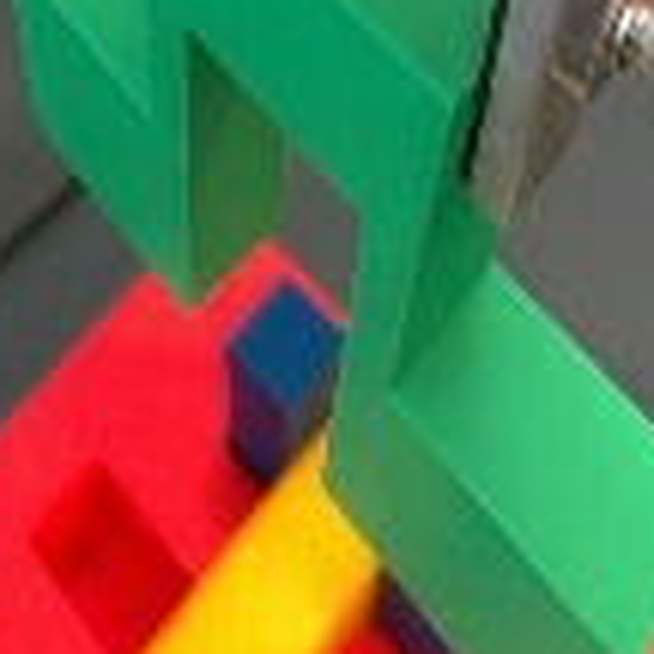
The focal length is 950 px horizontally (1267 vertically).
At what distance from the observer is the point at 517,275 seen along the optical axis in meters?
0.462

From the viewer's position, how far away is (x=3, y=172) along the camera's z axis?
0.448 metres

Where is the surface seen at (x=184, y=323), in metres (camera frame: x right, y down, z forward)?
(-0.057, -0.001, 0.379)

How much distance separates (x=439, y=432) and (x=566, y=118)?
6.0 cm

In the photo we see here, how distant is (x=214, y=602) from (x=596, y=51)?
0.725 feet

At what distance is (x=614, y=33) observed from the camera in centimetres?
11.3

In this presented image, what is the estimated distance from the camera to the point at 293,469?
0.325 meters

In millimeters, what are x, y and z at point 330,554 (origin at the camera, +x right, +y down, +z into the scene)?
(1, 54, 312)

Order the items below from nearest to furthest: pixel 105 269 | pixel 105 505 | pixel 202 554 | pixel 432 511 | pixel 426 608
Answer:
pixel 432 511, pixel 426 608, pixel 202 554, pixel 105 505, pixel 105 269

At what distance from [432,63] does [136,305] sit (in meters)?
0.269

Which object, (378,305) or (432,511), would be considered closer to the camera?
(378,305)

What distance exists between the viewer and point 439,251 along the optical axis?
15.7 cm

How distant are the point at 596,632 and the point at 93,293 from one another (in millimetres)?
328

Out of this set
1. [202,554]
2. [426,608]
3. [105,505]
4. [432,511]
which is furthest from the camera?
[105,505]

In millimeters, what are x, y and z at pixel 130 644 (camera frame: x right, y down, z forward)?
(-75, 90, 371)

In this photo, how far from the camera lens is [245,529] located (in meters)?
0.316

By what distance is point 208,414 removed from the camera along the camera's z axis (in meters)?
0.363

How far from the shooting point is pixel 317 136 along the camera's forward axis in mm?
155

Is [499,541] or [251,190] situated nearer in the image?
[499,541]

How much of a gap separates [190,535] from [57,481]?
52 millimetres

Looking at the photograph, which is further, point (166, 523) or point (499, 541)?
point (166, 523)

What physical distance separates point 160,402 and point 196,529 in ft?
0.137

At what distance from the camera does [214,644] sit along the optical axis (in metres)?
0.299
